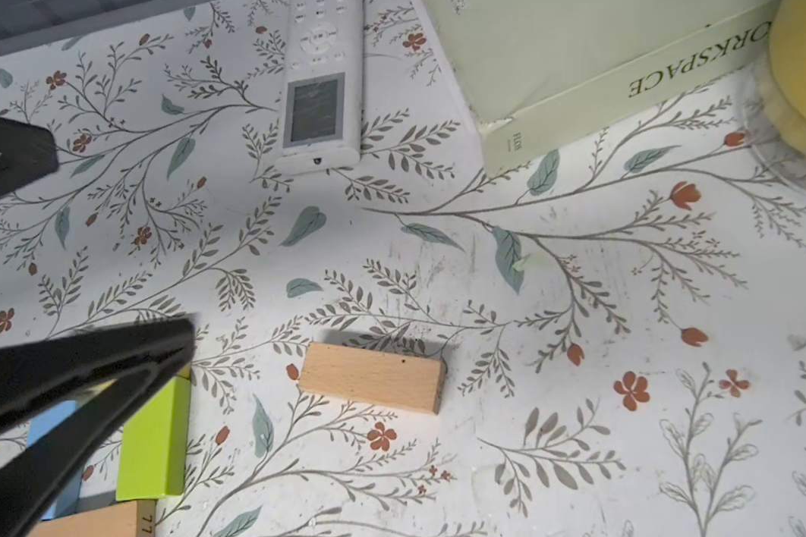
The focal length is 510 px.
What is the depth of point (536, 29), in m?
0.28
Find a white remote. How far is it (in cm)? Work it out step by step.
Pixel: (324, 26)
Opposite edges: (286, 64), (362, 66)
Size in the image = sqrt((362 - 286)**2 + (66 - 64)**2) = 76 px
True size ~ 5.2 cm
Distance = focal length * true size / size in the image = 510 * 5.2 / 76 = 34.9 cm
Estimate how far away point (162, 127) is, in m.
0.37
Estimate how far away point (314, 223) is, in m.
0.32
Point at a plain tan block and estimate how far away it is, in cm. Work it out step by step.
Pixel: (350, 373)
Opposite edges: (303, 366), (441, 388)
Size in the image = sqrt((441 - 303)**2 + (388 - 366)**2) = 140 px
True size ~ 7.6 cm
Distance = focal length * true size / size in the image = 510 * 7.6 / 140 = 27.7 cm
